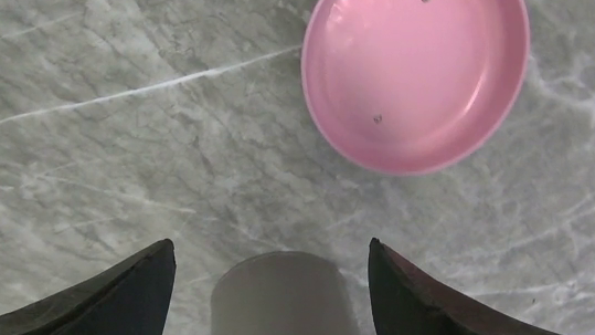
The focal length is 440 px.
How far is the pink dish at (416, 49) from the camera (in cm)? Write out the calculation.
Real size ~ 11.2 cm
Edges: (301, 54), (528, 54)
Size in pixels = 528 - 301 = 227 px
Distance = focal length * real size / size in pixels = 440 * 11.2 / 227 = 21.7 cm
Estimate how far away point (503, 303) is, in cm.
37.1
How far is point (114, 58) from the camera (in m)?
0.218
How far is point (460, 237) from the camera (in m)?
0.320
